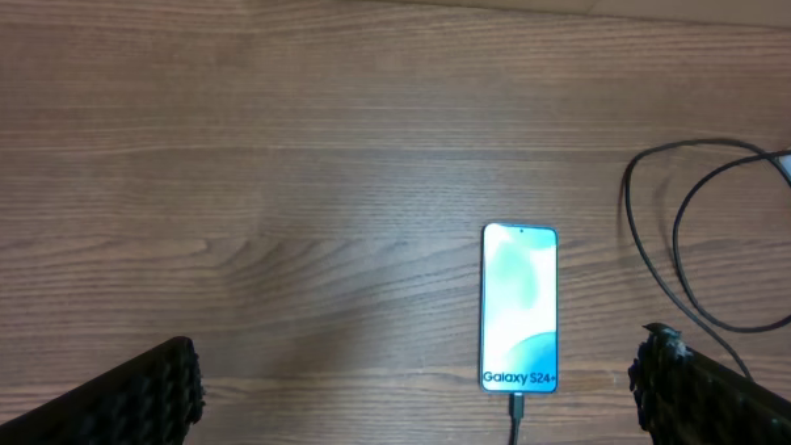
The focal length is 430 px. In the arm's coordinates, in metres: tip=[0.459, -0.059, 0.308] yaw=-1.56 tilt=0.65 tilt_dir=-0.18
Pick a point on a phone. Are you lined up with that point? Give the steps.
Phone: pixel (518, 302)
Spot straight below the gripper: (354, 304)
Error right in the image ≈ 0.157 m
Error up in the image ≈ 0.003 m
Image right, in the arm's axes = (cos(yaw), sin(yaw)) = (cos(-1.56), sin(-1.56)) = (0.011, -1.000)
Image up, in the arm's axes = (-sin(yaw), cos(yaw)) = (1.000, 0.011)
Move = error right · image right + error up · image up = 0.157 · (0.011, -1.000) + 0.003 · (1.000, 0.011) = (0.005, -0.157) m
New position = tip + move = (0.459, -0.059) + (0.005, -0.157) = (0.464, -0.216) m
Length of the move = √(0.005² + (-0.157)²) = 0.157 m
Lined up (within 0.02 m)? 0.157 ≥ 0.02, so no
